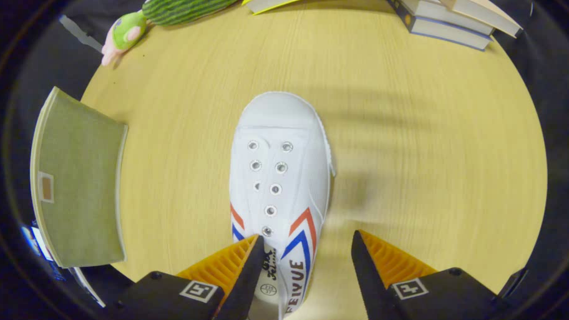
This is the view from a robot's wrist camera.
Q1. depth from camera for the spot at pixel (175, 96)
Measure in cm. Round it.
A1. 25

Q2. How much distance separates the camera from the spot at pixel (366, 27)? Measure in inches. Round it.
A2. 8

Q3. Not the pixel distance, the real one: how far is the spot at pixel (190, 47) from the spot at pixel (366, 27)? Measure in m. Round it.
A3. 0.30

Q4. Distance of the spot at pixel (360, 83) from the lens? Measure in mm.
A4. 195

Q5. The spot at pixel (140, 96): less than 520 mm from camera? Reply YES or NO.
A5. YES

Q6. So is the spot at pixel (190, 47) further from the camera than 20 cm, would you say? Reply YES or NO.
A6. YES

